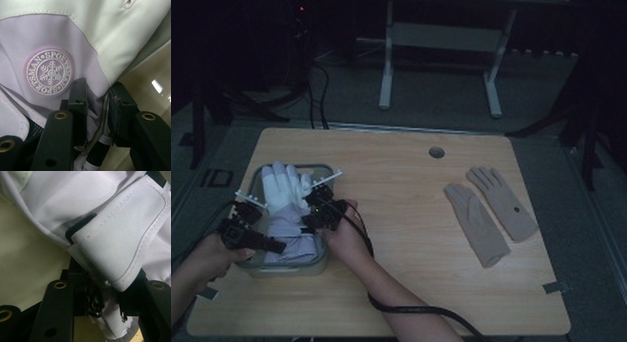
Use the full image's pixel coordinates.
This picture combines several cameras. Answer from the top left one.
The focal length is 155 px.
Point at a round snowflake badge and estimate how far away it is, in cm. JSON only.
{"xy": [50, 71], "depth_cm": 8.5}
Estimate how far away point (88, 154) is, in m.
0.089
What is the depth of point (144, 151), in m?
0.061
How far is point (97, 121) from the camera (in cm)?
9.2
